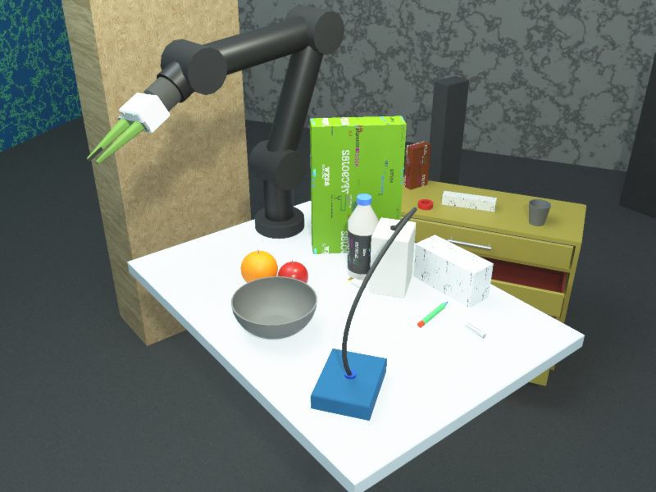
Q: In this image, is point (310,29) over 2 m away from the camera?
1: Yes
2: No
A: 2
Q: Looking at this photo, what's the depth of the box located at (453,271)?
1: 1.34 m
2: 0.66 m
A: 1
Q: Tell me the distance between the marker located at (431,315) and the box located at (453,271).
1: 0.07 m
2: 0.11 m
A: 2
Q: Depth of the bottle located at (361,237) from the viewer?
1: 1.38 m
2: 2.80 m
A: 1
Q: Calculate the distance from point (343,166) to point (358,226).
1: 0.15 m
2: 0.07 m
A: 1
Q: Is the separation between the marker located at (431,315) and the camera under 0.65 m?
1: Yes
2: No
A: 2
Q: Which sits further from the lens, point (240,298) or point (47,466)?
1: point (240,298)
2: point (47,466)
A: 2
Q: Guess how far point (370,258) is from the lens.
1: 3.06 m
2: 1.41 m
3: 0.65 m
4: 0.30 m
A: 2
